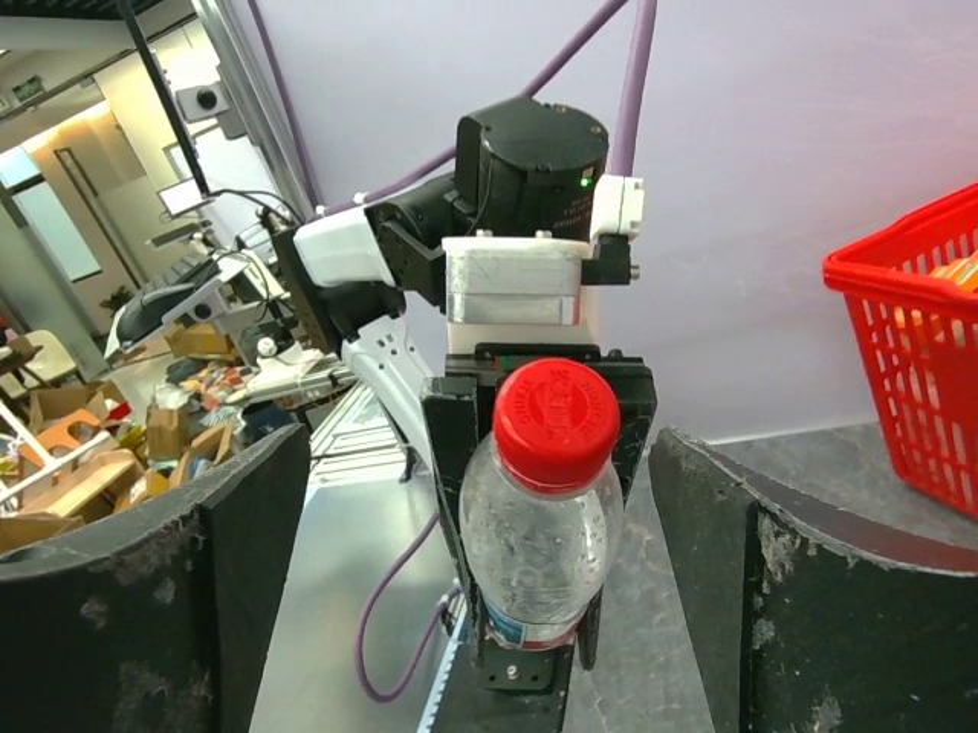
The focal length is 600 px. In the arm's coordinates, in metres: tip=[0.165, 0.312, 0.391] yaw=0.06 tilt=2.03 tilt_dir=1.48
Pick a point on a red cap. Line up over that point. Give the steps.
Red cap: at (555, 422)
Going straight down, the gripper lands: below the image
Offset right in the image ≈ 0.020 m
Offset up in the image ≈ 0.000 m
Image right, in the arm's axes = (cos(yaw), sin(yaw)) = (cos(0.06), sin(0.06)) = (0.998, 0.060)
Image up, in the arm's axes = (-sin(yaw), cos(yaw)) = (-0.060, 0.998)
Move = offset right × image right + offset up × image up = 0.020 × (0.998, 0.060) + 0.000 × (-0.060, 0.998) = (0.020, 0.001) m
Target = tip + move = (0.165, 0.312) + (0.020, 0.001) = (0.185, 0.313) m
Distance to move = √(0.020² + 0.001²) = 0.02002 m
Lined up to begin with (within 0.02 m)? 0.02002 ≥ 0.02, so no
